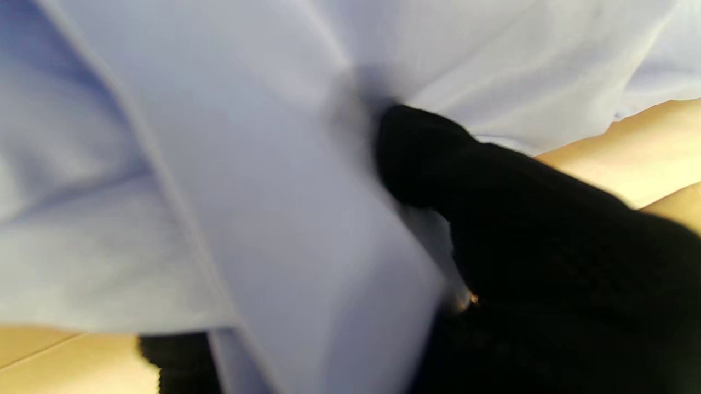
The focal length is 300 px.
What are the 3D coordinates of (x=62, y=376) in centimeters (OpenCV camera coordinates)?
(-18.3, 11.3, 18.4)

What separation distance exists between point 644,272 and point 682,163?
0.978ft

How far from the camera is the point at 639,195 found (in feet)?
0.778

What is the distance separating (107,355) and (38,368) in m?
0.043

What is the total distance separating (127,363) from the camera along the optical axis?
0.189 meters

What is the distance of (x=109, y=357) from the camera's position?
188 millimetres

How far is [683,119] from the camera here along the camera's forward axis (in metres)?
0.249

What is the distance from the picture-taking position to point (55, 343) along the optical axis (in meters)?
0.186

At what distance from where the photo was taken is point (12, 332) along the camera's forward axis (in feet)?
0.607

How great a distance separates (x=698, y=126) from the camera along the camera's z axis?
249 mm

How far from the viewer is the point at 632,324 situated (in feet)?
0.159

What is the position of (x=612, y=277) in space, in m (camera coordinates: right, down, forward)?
(0.045, 0.014, 0.052)

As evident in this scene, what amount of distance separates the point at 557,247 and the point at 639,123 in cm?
28.2

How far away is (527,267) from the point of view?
6.2 centimetres

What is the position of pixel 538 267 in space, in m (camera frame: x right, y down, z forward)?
(0.038, 0.014, 0.060)
